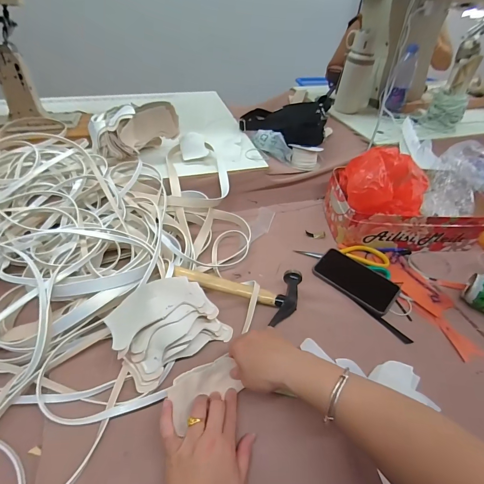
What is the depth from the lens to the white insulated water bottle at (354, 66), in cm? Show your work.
Opposite edges: (365, 29), (349, 114)
True span parallel to the image plane ≈ 27.8 cm
Span in the image = √((365 − 349)² + (114 − 29)²) = 86 px
Focal length ≈ 310 px
Depth = focal length × true span ÷ span in the image = 310 × 27.8 ÷ 86 = 100.2 cm
